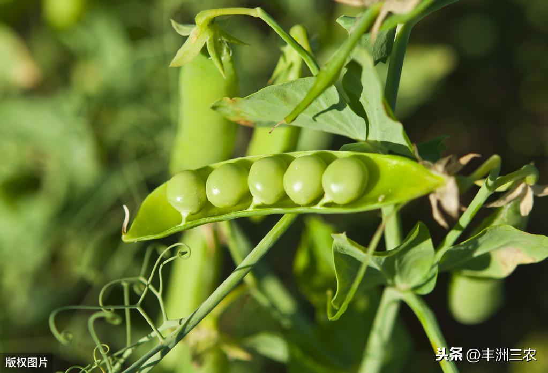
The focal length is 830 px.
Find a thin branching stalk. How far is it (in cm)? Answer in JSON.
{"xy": [212, 299], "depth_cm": 18.4}
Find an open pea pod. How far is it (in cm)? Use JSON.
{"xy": [334, 175], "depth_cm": 18.3}
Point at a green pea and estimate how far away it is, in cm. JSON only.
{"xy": [304, 180], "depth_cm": 18.6}
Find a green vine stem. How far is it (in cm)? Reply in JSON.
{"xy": [390, 226], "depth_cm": 20.0}
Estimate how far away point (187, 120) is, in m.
0.22
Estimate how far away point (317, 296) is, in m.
0.26
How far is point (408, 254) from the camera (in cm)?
19.6
